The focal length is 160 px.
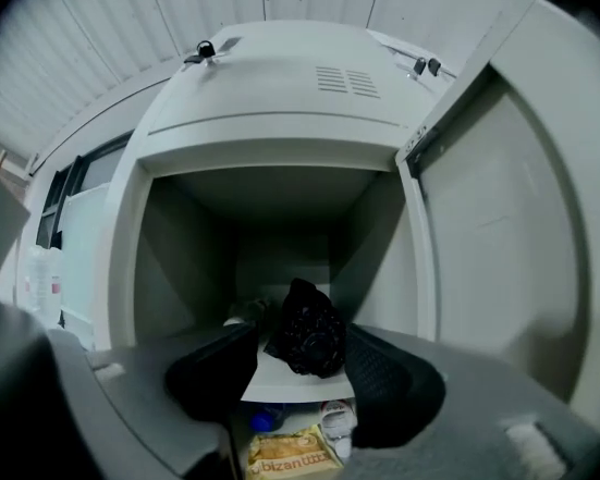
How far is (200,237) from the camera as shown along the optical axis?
29.1 centimetres

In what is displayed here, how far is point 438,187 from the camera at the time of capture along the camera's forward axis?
91 millimetres

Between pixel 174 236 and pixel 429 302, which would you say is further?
pixel 174 236

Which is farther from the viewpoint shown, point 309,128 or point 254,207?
point 254,207

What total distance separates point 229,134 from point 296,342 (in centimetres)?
19.5

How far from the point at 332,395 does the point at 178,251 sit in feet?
0.900

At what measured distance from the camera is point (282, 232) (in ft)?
1.598

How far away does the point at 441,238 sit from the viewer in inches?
3.55

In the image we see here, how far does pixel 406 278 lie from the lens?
0.139m

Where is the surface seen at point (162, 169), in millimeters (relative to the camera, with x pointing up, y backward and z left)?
(68, -123, 129)

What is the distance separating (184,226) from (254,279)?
280mm

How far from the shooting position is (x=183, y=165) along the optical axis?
0.407 feet

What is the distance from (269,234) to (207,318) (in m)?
0.287

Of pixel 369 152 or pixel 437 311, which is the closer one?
pixel 437 311

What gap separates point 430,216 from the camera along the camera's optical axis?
100 mm

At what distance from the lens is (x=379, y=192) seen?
0.638ft

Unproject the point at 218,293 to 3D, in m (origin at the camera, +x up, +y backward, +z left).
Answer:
(-0.125, -0.356, 0.194)
